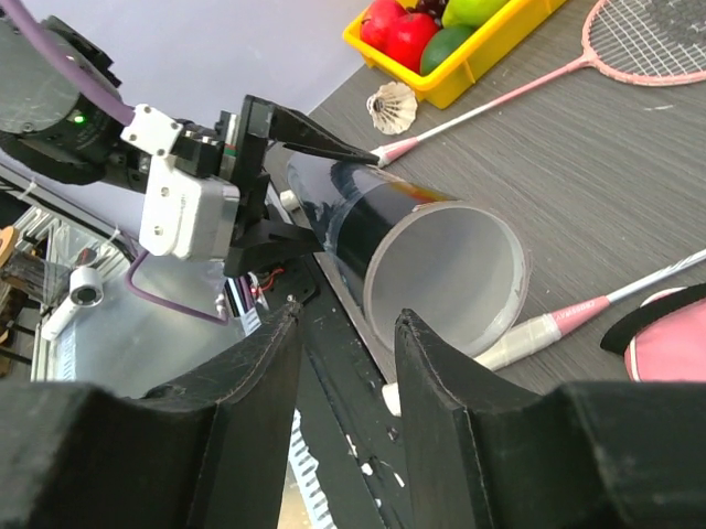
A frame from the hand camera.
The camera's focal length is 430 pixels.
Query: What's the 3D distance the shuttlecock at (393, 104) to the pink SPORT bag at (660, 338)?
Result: 42.3 cm
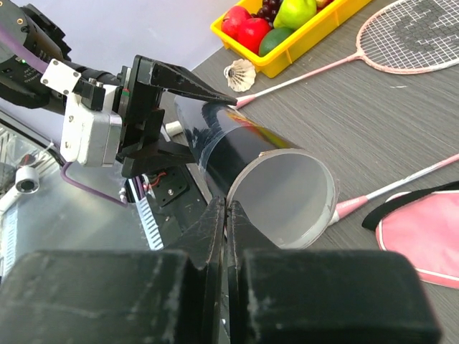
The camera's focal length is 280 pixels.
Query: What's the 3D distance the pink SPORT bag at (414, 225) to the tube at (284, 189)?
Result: 24.4 cm
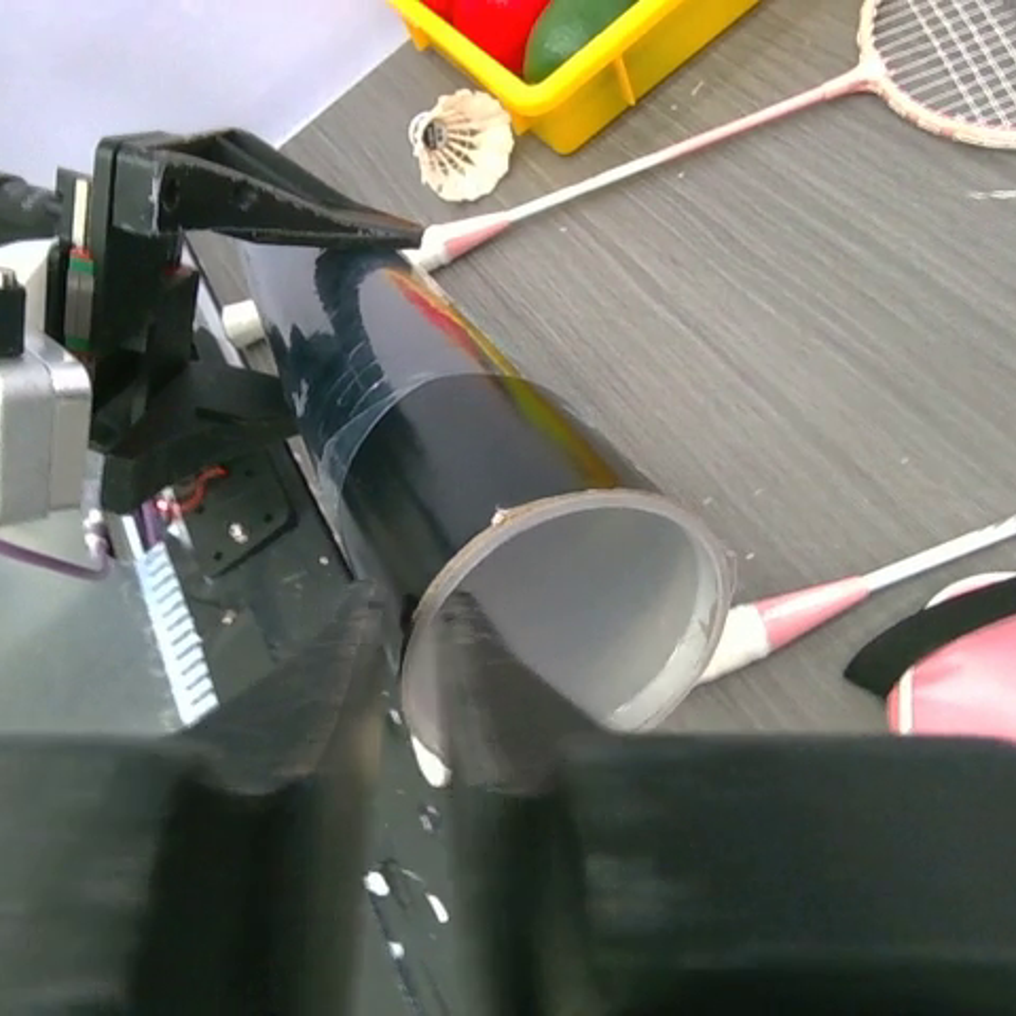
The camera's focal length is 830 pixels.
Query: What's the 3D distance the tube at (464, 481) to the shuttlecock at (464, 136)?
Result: 45.6 cm
